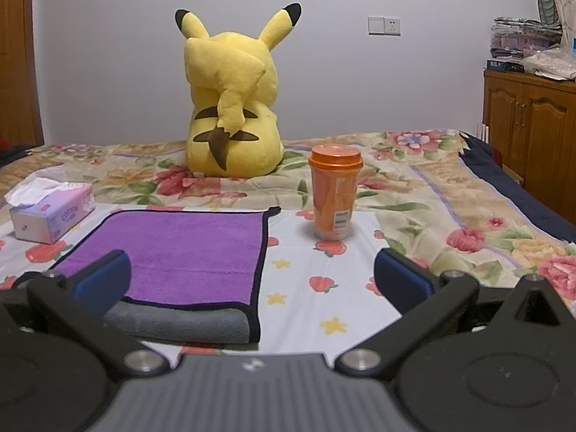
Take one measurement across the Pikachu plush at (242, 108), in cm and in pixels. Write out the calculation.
True size ≈ 34.8 cm
Edge pixels: (239, 34), (246, 177)
Apparent size = √((246 − 239)² + (177 − 34)²) = 143 px
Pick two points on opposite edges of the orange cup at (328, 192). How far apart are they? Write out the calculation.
True size ≈ 6.4 cm
Edge pixels: (312, 192), (356, 192)
Apparent size = 356 − 312 = 44 px
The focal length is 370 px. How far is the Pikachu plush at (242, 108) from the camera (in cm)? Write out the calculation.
Distance = focal length × true size / apparent size = 370 × 34.8 / 143 = 90.0 cm
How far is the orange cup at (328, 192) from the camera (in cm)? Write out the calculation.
Distance = focal length × true size / apparent size = 370 × 6.4 / 44 = 53.8 cm
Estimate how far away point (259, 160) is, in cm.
86.7
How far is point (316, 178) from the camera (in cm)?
53.4
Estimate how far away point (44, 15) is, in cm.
177.3
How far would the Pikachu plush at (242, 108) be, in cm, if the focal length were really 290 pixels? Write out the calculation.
Distance = focal length × true size / apparent size = 290 × 34.8 / 143 = 70.6 cm
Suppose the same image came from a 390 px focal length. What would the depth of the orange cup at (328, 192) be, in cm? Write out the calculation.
Distance = focal length × true size / apparent size = 390 × 6.4 / 44 = 56.7 cm
